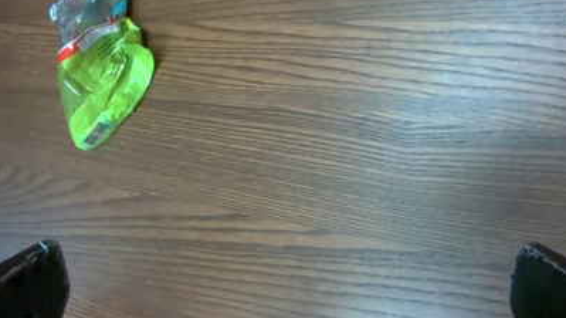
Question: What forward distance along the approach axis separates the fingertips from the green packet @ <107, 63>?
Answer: About 0.306m.

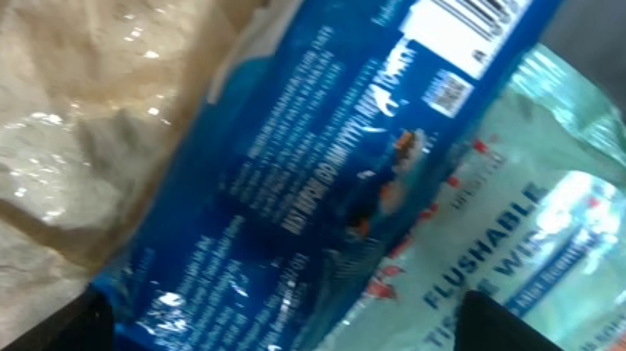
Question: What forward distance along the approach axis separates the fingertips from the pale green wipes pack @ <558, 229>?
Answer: About 0.005m.

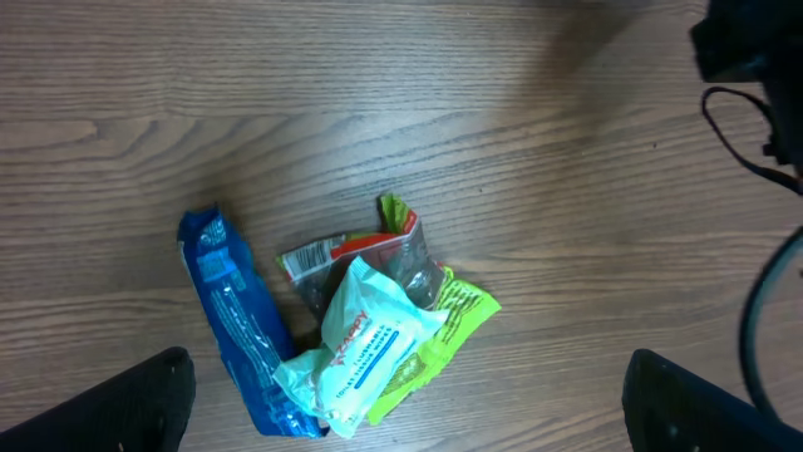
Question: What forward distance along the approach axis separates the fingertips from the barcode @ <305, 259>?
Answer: About 0.193m.

